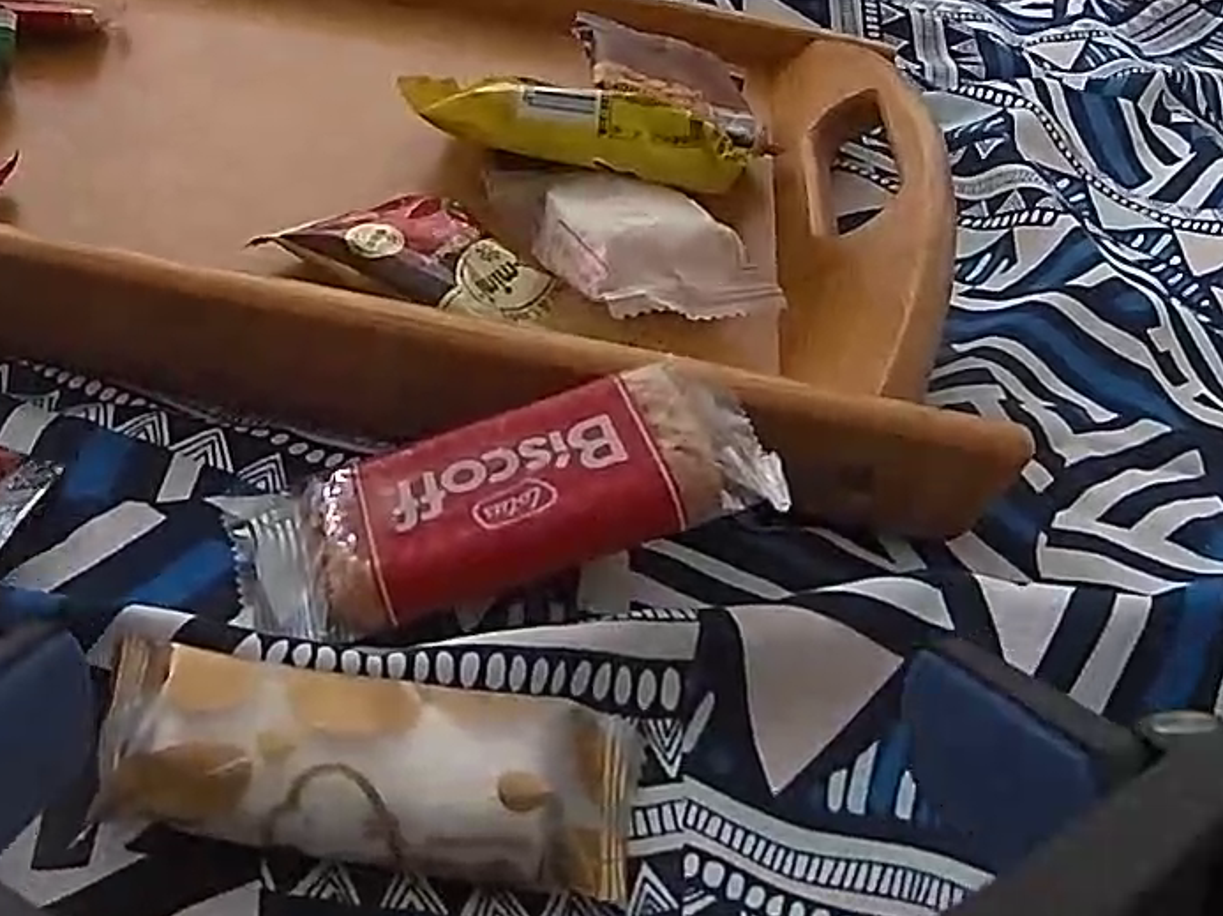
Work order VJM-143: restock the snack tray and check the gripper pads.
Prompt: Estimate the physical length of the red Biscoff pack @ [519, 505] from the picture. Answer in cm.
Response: 8.3 cm

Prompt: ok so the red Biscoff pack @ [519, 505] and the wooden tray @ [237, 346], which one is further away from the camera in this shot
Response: The wooden tray

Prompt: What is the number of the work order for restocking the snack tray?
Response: The work order number is VJM-143.

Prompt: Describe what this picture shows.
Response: Several wrapped snacks lie in and beside a brown tray with a cut-out handle, on a blue, black and white patterned cloth, with parts of a gripper at the lower edges.

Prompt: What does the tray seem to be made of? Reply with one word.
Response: Wood

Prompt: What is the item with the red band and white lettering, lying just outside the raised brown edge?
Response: A Biscoff biscuit pack

